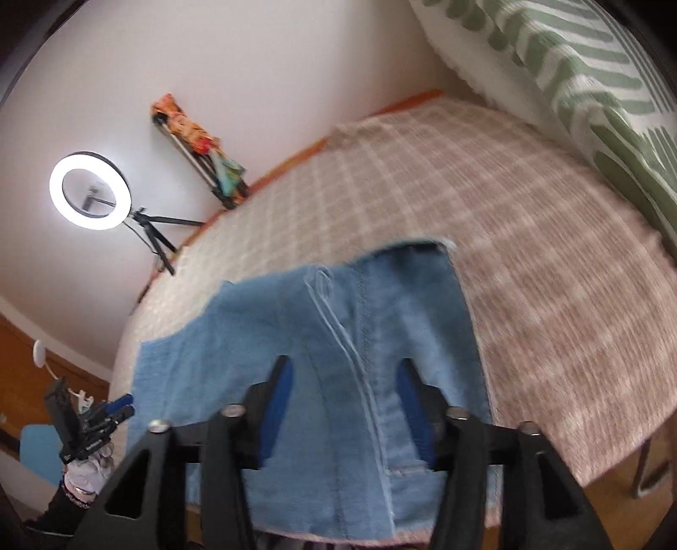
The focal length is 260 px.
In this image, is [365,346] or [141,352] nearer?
[365,346]

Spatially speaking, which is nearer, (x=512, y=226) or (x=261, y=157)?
(x=512, y=226)

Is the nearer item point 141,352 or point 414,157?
point 414,157

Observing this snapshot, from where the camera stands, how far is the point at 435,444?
0.066 meters

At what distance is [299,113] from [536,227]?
49.1 cm

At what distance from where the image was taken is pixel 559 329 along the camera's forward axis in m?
0.128

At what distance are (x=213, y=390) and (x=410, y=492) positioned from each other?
211 millimetres

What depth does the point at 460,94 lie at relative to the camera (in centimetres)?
33.4

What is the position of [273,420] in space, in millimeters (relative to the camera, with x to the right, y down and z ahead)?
(-24, 47, 83)

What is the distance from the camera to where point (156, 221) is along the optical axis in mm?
530

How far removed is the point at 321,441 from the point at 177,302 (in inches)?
16.64

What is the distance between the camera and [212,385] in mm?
240

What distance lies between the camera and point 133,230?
22.30 inches

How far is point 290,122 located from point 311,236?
0.333m

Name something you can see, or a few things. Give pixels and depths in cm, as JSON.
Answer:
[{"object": "pants", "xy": [305, 338], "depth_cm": 20.7}]

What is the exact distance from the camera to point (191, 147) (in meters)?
0.401

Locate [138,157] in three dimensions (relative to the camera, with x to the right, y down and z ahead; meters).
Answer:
(-0.483, -0.319, 0.420)

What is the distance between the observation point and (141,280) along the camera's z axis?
0.720 meters
